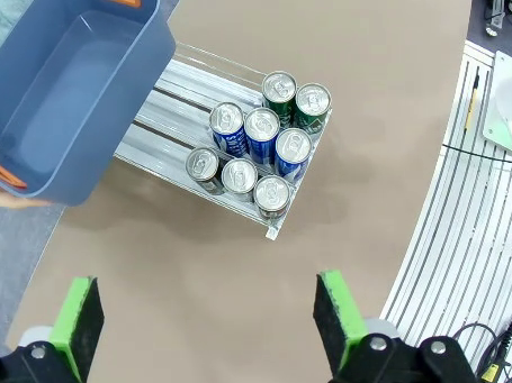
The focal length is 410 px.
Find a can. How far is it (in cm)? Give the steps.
Pixel: (260, 147)
Edge pixels: (246, 137), (276, 137)
Span in the image = 276 - 246 = 30 px
Physical span ~ 4.1 cm
Depth = focal length * physical span / span in the image = 410 * 4.1 / 30 = 56.0 cm
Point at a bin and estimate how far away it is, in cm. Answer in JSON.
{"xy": [62, 87], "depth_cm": 58.3}
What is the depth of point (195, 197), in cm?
70.6
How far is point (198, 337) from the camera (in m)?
0.640
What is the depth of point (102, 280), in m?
0.690
